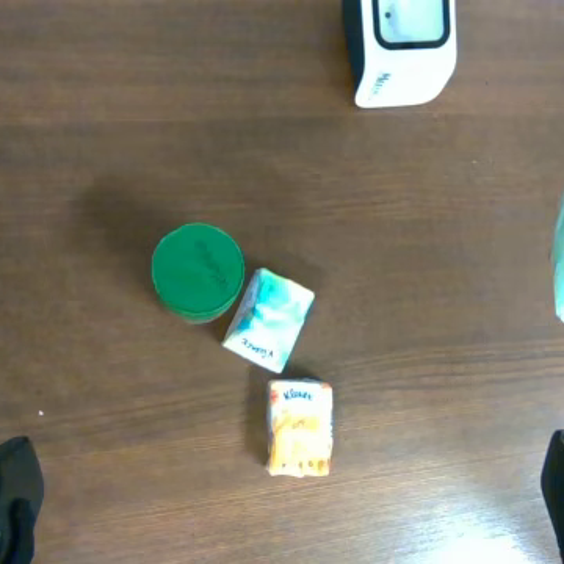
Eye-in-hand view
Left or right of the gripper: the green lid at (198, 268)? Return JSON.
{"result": "left"}
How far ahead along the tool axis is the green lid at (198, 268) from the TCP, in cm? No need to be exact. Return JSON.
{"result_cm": 26}
